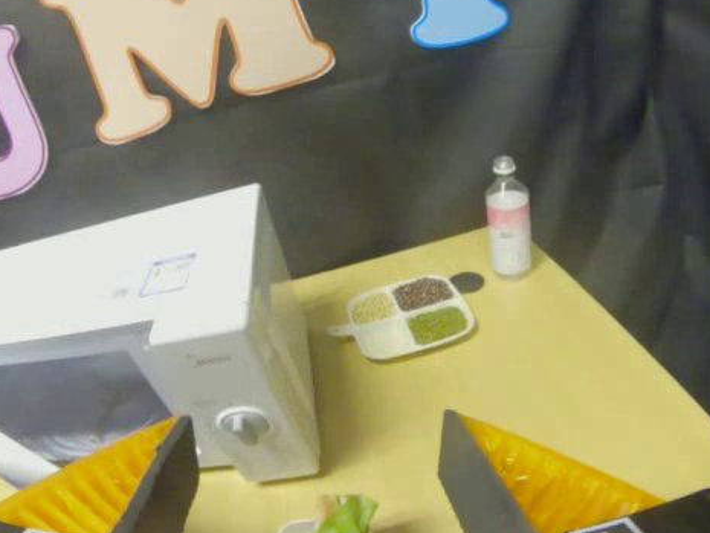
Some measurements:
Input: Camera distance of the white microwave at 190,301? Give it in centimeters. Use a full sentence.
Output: The depth of the white microwave at 190,301 is 37.0 centimeters.
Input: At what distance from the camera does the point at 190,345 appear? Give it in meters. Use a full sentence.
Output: The distance from the camera to the point at 190,345 is 0.336 meters.
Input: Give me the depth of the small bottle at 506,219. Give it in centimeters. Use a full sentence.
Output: The distance from the camera to the small bottle at 506,219 is 62.7 centimeters.
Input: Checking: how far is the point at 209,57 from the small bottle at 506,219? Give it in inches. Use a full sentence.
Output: Between the point at 209,57 and the small bottle at 506,219, the distance is 18.6 inches.
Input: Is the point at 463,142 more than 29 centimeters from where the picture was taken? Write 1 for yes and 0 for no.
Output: 1
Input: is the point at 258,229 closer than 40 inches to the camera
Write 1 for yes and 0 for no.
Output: 1
